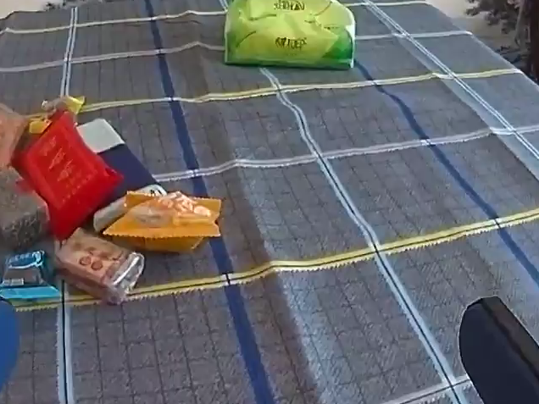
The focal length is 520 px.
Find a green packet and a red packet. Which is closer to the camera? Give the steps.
Green packet: at (275, 25), depth ≈ 52.9 cm
Red packet: at (58, 163), depth ≈ 37.8 cm
Depths: 37.8 < 52.9
Answer: red packet
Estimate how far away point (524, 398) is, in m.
0.07
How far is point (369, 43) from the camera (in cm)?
61.1
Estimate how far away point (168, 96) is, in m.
0.50
